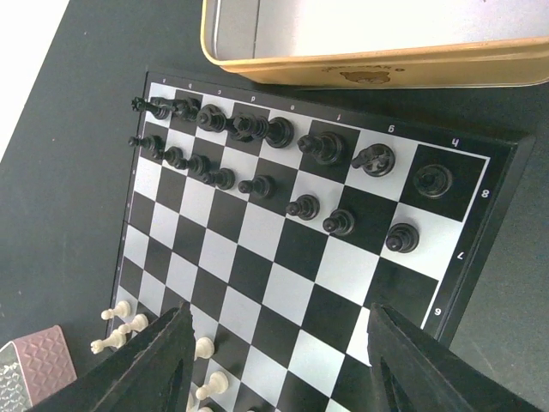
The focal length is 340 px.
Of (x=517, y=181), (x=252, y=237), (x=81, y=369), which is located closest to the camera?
(x=517, y=181)

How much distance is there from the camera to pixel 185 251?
10.58 inches

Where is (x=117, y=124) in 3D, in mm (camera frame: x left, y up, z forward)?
(156, 84, 339)

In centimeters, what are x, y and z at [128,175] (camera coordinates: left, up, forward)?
(14.2, 3.1, 33.2)

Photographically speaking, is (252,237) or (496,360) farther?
(252,237)

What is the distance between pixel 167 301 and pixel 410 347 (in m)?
0.252

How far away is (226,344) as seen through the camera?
0.819ft

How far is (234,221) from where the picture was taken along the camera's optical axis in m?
0.240

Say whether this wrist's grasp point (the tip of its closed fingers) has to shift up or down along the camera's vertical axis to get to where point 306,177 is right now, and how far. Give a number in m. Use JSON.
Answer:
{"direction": "up", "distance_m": 0.051}

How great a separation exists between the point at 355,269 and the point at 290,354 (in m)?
0.075

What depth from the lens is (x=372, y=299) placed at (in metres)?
0.188

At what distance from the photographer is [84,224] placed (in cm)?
38.4

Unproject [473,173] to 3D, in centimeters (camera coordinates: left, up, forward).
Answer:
(-9.6, 1.6, 15.8)

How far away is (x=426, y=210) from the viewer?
0.170 metres

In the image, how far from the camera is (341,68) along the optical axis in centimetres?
16.8

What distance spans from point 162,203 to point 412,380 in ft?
0.821

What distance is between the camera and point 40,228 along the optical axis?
1.470 feet

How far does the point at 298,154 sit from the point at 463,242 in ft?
0.337

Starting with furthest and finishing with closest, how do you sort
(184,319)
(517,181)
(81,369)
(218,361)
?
1. (81,369)
2. (218,361)
3. (517,181)
4. (184,319)

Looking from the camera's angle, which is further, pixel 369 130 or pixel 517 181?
pixel 369 130

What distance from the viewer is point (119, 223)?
0.344 meters

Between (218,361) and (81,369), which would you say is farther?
(81,369)

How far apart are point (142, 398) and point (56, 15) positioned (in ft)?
1.635

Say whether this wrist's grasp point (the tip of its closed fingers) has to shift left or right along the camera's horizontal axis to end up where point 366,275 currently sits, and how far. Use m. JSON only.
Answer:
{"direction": "right", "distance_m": 0.051}

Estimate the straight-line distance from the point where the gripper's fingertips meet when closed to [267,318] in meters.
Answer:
0.139

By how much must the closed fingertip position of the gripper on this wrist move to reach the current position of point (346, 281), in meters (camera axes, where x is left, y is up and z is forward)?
(-0.041, -0.010, 0.101)

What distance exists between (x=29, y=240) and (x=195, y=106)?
384mm
